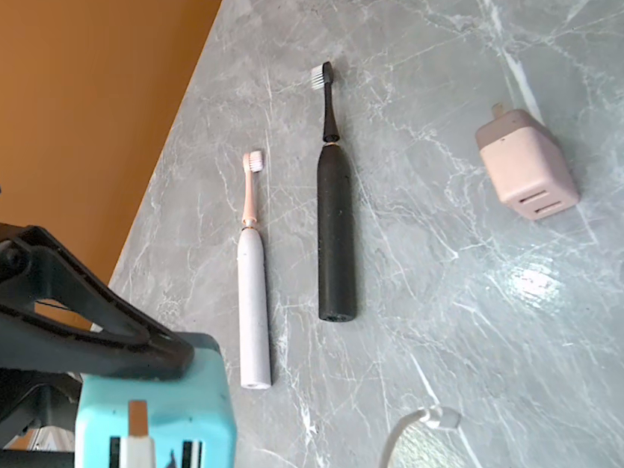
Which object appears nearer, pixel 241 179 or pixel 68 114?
pixel 241 179

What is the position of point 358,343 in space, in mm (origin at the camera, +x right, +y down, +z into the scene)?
(29, 74, 397)

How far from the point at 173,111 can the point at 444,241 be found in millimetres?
468

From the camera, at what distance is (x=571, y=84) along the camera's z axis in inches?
14.07

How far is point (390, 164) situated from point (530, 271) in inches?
4.83

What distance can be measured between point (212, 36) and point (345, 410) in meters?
0.476

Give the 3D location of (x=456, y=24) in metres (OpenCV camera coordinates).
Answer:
(0.097, -0.143, 0.419)

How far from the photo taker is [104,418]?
0.115m

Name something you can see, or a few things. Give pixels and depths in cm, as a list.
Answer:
- pink charger block (528, 170): 31.4 cm
- black electric toothbrush (338, 222): 41.6 cm

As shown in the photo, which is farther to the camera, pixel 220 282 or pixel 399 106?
pixel 220 282

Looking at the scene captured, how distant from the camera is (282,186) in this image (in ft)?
1.625

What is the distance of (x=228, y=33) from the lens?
63.4 centimetres

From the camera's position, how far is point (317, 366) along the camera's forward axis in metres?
0.414

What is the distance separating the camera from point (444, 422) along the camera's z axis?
13.64 inches

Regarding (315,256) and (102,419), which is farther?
(315,256)

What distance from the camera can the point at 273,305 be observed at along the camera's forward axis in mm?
462

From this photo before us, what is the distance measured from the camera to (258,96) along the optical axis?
1.829 feet

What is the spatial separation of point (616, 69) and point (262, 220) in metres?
0.268
